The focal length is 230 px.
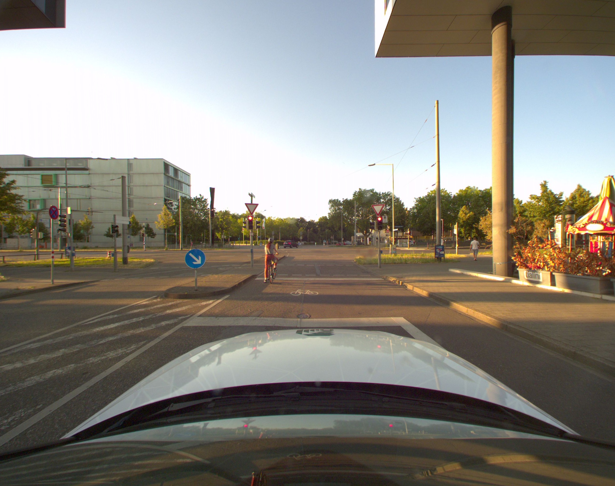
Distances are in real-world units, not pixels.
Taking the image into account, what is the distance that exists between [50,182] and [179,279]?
93415 millimetres

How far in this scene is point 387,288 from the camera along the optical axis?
7.93 meters

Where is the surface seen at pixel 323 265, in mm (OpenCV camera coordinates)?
(819, 1616, 15501)

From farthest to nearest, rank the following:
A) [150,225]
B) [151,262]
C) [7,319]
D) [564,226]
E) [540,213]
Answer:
[150,225]
[540,213]
[151,262]
[564,226]
[7,319]

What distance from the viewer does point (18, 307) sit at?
244 inches

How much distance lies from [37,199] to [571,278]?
10781cm

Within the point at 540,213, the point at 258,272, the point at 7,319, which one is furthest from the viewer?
the point at 540,213

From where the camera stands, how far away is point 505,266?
9212 mm

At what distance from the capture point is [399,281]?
882cm

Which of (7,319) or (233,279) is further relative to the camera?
(233,279)

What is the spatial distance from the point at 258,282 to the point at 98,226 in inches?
3370

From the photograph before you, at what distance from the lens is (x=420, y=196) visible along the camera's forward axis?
73.1m

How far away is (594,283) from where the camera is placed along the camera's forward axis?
18.5 ft

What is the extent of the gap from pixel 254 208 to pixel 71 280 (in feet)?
30.8

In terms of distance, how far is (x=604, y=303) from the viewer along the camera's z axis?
501 cm

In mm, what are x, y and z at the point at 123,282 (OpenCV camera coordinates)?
(-8348, 1781, 10210)

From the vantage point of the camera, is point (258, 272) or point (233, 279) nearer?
point (233, 279)

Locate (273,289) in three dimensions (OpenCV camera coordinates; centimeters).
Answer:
(-130, 159, 784)

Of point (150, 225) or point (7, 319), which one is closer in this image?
point (7, 319)

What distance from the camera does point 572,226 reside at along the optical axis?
7646 mm

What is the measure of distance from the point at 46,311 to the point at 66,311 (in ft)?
2.04

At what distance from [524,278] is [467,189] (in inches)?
2893

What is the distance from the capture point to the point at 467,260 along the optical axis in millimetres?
17179
